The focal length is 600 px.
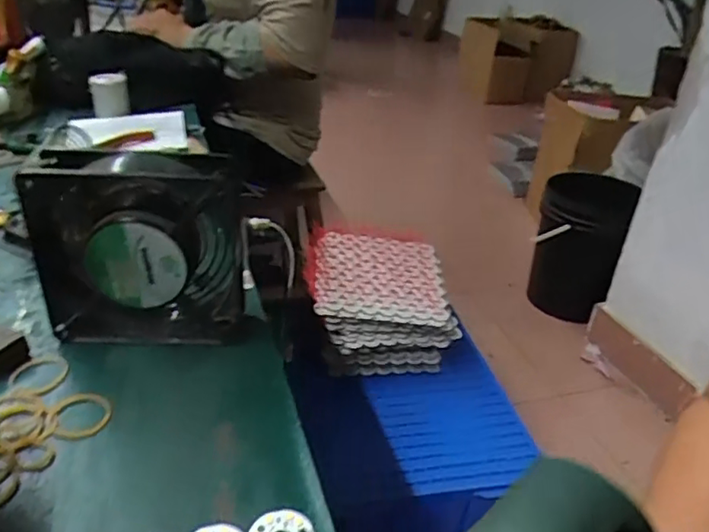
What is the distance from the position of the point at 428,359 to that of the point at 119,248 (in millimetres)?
821

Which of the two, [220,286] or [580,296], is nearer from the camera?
[220,286]

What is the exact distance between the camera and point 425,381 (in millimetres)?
1104

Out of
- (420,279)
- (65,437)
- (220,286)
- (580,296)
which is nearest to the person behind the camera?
(65,437)

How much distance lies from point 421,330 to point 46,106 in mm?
676

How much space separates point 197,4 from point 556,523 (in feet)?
4.070

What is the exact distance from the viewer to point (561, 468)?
17.5 cm

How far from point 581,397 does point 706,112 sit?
2.383ft

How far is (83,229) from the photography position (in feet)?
1.214

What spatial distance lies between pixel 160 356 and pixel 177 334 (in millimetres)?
19

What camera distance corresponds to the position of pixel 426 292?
109.3cm

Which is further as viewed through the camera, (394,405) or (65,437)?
(394,405)

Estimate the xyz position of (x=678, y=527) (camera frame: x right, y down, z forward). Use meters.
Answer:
(0.160, 0.129, 0.296)

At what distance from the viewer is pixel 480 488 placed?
904mm

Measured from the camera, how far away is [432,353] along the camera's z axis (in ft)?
3.587

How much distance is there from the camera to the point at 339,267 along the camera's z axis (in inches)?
43.51

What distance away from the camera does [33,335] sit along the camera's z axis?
39.7 cm

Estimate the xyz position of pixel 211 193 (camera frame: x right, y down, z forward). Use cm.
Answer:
(-8.2, -4.1, 34.3)

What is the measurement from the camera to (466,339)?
114.6 centimetres

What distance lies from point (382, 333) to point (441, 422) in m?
0.180

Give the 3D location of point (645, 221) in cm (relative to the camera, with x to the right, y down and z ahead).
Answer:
(73.1, -11.2, 151.3)

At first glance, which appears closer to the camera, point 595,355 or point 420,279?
point 420,279

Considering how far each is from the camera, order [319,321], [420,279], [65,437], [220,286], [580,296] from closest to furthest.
[65,437] → [220,286] → [319,321] → [420,279] → [580,296]
